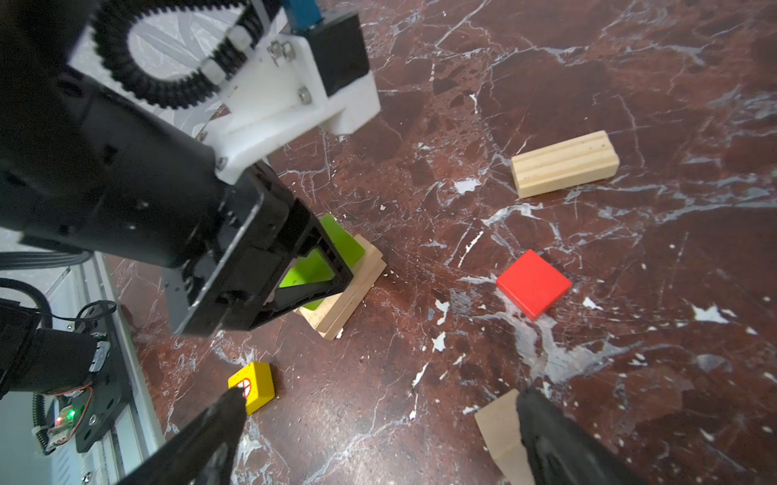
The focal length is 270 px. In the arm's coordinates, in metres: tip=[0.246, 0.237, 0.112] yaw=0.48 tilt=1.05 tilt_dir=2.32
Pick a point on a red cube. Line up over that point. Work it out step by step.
Red cube: pixel (532, 283)
Where the gripper would land: (444, 405)
Gap right in the picture: about 0.067 m
Gap up in the picture: about 0.061 m
Picture right, in the arm's axes = (cos(yaw), sin(yaw)) = (cos(0.48), sin(0.48)) = (0.887, 0.462)
Picture up, in the arm's axes = (-sin(yaw), cos(yaw)) = (-0.462, 0.887)
Move = gap right * picture right + gap up * picture up = 0.067 * (0.887, 0.462) + 0.061 * (-0.462, 0.887) = (0.031, 0.085) m
Goal = tip + move = (0.246, 0.237) + (0.031, 0.085) = (0.277, 0.322) m
Distance to move = sqrt(0.031^2 + 0.085^2) = 0.090 m
Lined up already (within 0.02 m)? 0.090 >= 0.02, so no
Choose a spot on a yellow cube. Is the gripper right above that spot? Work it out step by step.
Yellow cube: pixel (252, 378)
Where the gripper would land: (444, 405)
Gap right in the picture: about -0.150 m
Gap up in the picture: about 0.021 m
Picture right, in the arm's axes = (cos(yaw), sin(yaw)) = (cos(0.48), sin(0.48)) = (0.887, 0.462)
Picture up, in the arm's axes = (-sin(yaw), cos(yaw)) = (-0.462, 0.887)
Move = gap right * picture right + gap up * picture up = -0.150 * (0.887, 0.462) + 0.021 * (-0.462, 0.887) = (-0.143, -0.051) m
Goal = tip + move = (0.246, 0.237) + (-0.143, -0.051) = (0.103, 0.186) m
Distance to move = sqrt((-0.143)^2 + (-0.051)^2) = 0.152 m
Lined up (within 0.02 m)? 0.152 >= 0.02, so no
